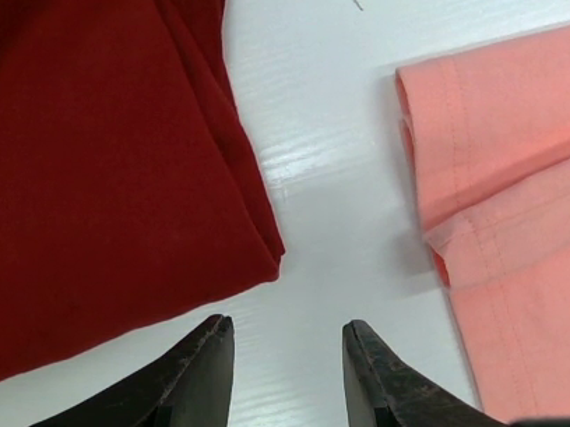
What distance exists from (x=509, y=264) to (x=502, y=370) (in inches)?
2.21

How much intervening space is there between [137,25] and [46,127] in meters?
0.05

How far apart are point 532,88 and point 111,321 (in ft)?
0.64

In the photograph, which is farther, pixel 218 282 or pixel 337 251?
pixel 337 251

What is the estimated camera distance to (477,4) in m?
0.24

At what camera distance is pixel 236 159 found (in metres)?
0.22

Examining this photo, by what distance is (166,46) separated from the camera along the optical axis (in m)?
0.22

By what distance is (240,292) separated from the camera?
0.737 ft

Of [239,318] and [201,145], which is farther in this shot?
[239,318]

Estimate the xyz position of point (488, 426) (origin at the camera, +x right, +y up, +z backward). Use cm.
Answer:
(2.8, -2.9, -7.1)

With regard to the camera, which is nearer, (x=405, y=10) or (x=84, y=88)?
(x=84, y=88)

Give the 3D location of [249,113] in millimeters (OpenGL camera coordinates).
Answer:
(-15, 43, -244)

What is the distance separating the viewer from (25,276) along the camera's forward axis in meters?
0.21

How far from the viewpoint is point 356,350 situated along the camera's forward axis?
0.368 feet

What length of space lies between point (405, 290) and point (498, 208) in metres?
0.05

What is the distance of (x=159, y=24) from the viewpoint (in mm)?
218

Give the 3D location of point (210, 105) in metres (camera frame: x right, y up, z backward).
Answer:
(-0.029, 0.042, -0.222)

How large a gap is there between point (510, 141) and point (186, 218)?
13.7cm

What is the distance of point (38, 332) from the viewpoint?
21.3 centimetres

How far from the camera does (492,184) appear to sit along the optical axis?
23.3cm

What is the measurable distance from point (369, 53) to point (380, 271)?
9.5cm
